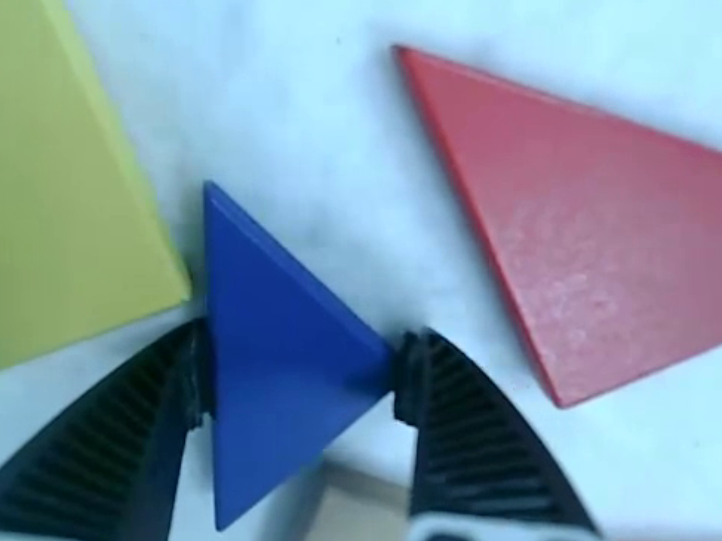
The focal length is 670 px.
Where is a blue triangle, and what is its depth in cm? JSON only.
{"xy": [303, 366], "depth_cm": 11.3}
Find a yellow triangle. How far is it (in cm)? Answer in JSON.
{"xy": [25, 240], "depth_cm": 10.8}
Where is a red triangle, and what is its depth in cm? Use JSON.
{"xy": [596, 209], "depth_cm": 10.2}
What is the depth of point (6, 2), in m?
0.10
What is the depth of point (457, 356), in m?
0.11
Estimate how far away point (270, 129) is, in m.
0.11
